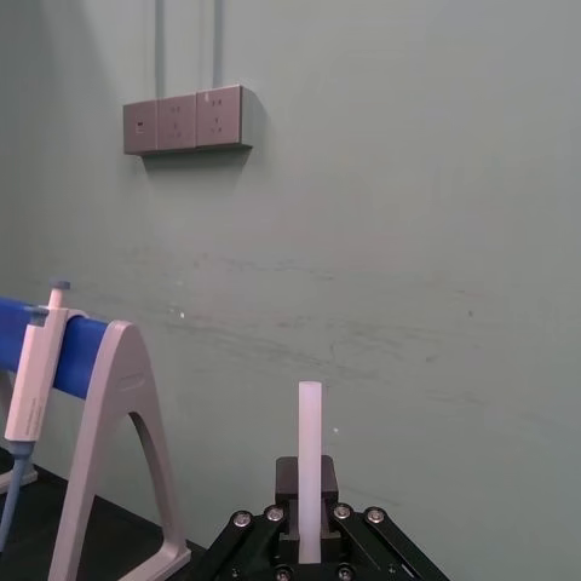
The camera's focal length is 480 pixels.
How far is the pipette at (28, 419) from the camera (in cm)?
39.5
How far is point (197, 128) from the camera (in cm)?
76.3
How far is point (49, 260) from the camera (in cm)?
106.3
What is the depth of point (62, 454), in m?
1.10
